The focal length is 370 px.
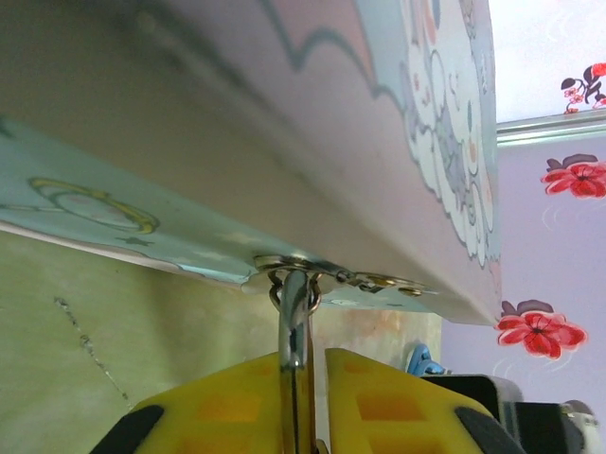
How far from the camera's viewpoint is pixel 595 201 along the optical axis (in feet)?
1.995

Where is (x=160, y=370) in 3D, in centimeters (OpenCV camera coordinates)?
(-4.1, 4.1, 10.5)

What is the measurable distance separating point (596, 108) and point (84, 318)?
81.0 cm

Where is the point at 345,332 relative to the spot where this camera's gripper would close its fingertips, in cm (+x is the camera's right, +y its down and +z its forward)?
(2.5, 3.5, 13.2)

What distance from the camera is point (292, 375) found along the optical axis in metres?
0.072

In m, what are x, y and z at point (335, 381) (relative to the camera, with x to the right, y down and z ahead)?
(0.006, 0.030, 0.071)

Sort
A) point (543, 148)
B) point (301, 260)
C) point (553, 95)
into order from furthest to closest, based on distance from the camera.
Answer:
point (543, 148), point (553, 95), point (301, 260)

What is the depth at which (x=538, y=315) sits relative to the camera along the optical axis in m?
0.580

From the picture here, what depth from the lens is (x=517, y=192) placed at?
0.669 m

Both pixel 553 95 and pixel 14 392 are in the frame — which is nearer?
pixel 14 392

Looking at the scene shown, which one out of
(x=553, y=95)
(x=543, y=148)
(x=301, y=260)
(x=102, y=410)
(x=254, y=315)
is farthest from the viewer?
(x=543, y=148)

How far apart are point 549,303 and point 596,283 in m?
0.071

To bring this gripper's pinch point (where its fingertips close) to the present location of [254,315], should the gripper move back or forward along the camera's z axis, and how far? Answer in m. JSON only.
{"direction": "forward", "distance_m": 0.051}

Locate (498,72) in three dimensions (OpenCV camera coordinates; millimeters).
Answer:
(317, -251, 598)

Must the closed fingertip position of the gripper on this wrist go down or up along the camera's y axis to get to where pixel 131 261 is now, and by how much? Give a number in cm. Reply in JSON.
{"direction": "up", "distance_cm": 2.1}

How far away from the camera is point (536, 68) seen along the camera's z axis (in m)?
0.579

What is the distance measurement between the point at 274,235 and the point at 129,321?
0.063 metres

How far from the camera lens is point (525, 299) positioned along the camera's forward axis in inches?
23.47

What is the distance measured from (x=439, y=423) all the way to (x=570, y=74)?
2.327ft

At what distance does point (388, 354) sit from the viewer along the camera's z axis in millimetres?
310

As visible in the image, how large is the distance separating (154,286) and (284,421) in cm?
6.2

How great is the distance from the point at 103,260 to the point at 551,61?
69.0cm

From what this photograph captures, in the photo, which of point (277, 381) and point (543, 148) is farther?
point (543, 148)

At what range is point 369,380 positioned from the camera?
0.072 m

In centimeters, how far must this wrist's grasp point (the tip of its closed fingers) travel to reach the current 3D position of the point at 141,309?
4.6

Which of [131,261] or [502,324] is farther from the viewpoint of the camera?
[502,324]

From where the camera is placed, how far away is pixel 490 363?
58.1cm
